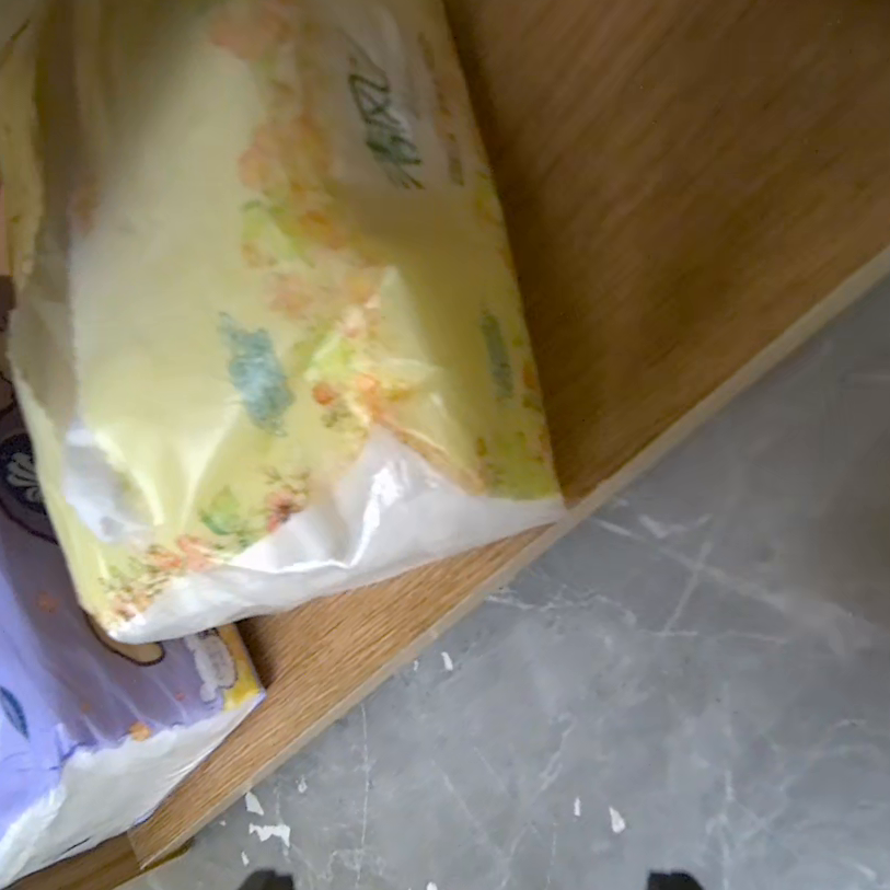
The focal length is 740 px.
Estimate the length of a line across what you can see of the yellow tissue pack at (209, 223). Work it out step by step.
Actual span ≈ 8.5 cm
Edge pixels: (12, 273), (484, 155)
Span in the image = √((484 − 12)² + (273 − 155)²) = 487 px
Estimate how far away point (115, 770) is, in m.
0.18
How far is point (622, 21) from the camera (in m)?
0.12
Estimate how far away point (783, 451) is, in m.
0.13
